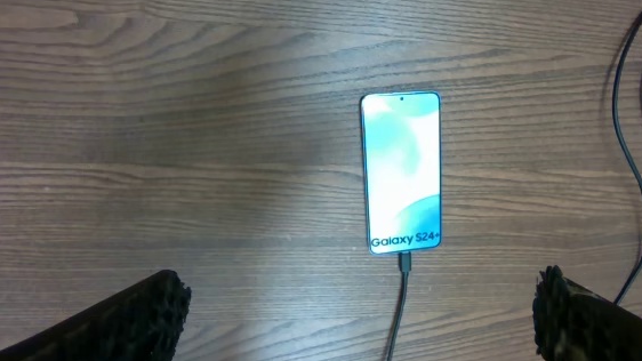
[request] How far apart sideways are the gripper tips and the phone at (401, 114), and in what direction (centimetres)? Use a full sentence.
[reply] To line the gripper up with the phone at (401, 114), it needs to move 3 centimetres right.
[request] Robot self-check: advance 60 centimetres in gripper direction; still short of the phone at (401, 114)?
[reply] No
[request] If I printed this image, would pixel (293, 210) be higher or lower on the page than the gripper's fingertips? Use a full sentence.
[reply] Pixel (293, 210) is higher in the image.
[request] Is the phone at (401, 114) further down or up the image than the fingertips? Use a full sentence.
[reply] The phone at (401, 114) is further up in the image.
